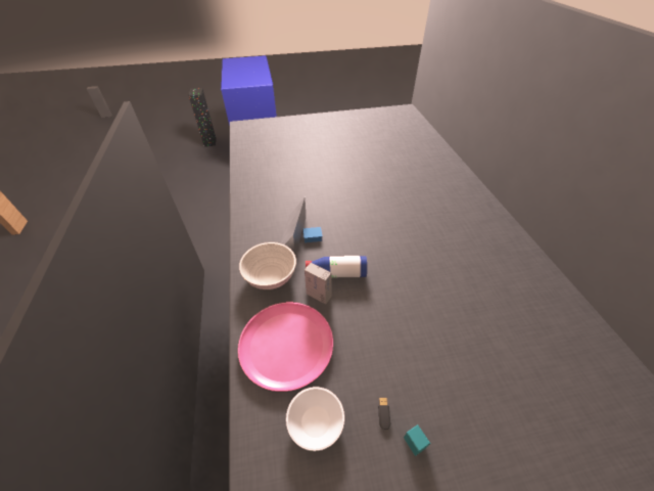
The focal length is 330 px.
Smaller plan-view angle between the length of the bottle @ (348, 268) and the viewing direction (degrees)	89 deg
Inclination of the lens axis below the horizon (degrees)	47 deg
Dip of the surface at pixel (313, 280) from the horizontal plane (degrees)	89 deg
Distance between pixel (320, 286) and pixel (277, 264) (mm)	150 millimeters
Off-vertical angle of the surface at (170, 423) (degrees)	0 deg
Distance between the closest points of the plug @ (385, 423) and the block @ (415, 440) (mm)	24 millimeters
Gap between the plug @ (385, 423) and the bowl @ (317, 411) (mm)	61 millimeters
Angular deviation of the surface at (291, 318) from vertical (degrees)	89 deg
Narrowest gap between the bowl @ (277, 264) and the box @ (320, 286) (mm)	36 millimeters
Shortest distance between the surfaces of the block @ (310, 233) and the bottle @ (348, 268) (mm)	80 millimeters
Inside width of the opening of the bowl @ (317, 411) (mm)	85 millimeters
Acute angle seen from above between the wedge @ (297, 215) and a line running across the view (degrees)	82 deg
